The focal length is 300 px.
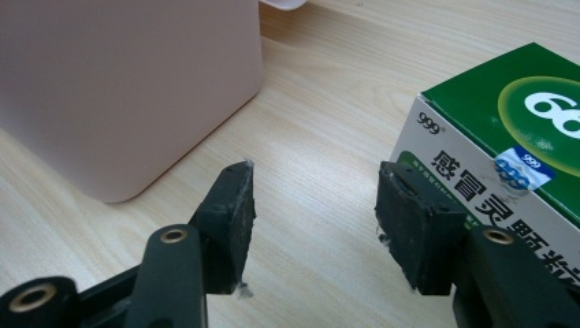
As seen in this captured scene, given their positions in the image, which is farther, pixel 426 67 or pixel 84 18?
pixel 426 67

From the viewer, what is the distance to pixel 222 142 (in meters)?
0.206

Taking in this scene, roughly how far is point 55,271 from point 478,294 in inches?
7.50

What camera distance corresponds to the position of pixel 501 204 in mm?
109

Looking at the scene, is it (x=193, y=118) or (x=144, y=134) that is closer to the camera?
(x=144, y=134)

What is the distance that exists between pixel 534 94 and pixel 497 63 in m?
0.023

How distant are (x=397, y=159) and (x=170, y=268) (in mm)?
121

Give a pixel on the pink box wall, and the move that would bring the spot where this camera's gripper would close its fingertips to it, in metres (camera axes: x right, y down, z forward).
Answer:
[125, 82], offset (-0.084, -0.044, 0.023)

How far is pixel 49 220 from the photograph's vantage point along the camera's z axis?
173 millimetres

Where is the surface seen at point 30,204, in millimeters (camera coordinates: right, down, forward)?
(-157, 25, 179)

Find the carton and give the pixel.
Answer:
(520, 130)

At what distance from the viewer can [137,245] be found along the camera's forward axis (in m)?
0.164

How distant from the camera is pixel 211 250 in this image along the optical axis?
0.073 m

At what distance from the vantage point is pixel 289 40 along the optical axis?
0.276m

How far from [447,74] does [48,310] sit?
0.279m

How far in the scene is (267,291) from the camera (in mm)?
149

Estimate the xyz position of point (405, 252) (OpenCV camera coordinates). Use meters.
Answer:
(0.032, 0.024, 0.081)

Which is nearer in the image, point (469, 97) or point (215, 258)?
point (215, 258)

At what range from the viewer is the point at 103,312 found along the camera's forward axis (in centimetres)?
6.1
